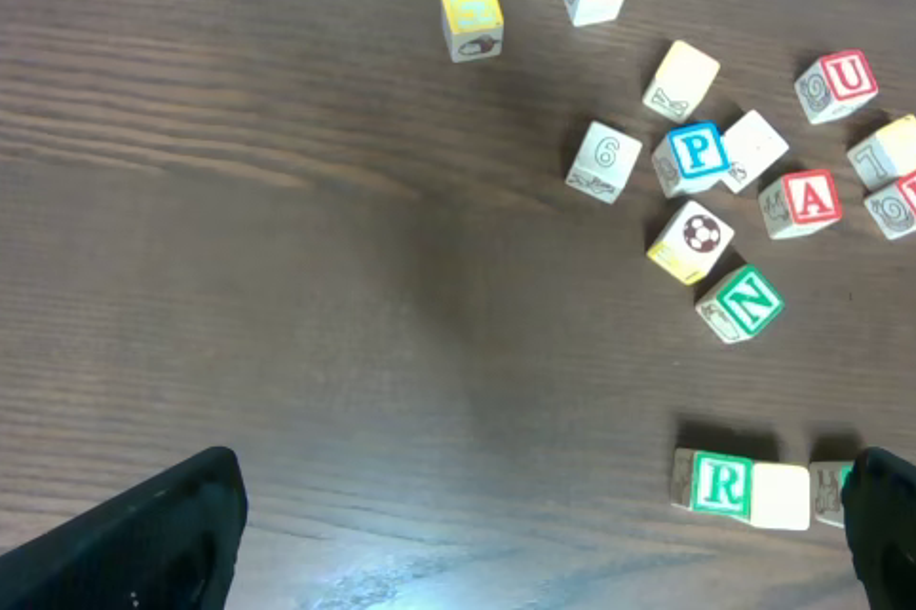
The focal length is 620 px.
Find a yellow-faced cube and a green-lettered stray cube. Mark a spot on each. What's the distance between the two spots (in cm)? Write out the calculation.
Yellow-faced cube: pixel (472, 19), depth ≈ 34.0 cm
Green-lettered stray cube: pixel (738, 306), depth ≈ 32.1 cm
Gap in the image plane ≈ 21.1 cm
Depth gap = 34.0 - 32.1 = 1.9 cm
Straight-line distance = √(gap in the image plane² + depth gap²) = √(21.1² + 1.9²) = 21.2 cm
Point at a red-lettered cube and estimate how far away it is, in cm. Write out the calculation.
Location: (802, 208)
Edge pixels: (791, 173), (809, 233)
Apparent size = √((809 - 791)² + (233 - 173)²) = 63 px
Physical size ≈ 3.5 cm
Depth = focal length · physical size / apparent size = 620 · 3.5 / 63 = 34.4 cm
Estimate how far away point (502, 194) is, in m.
0.351
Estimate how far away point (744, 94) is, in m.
0.386
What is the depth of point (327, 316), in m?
0.324
